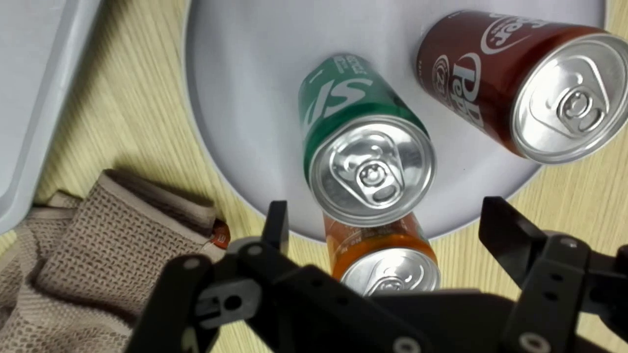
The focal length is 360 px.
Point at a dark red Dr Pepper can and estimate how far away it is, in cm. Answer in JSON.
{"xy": [526, 74], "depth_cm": 13.8}
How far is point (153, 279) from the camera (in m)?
0.259
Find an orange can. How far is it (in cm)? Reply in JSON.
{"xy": [382, 256], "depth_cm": 17.6}
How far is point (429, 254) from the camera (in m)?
0.181
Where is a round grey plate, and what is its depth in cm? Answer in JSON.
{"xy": [256, 42], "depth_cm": 22.0}
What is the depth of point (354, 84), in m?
0.165
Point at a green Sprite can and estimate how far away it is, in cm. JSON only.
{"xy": [369, 157], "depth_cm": 14.6}
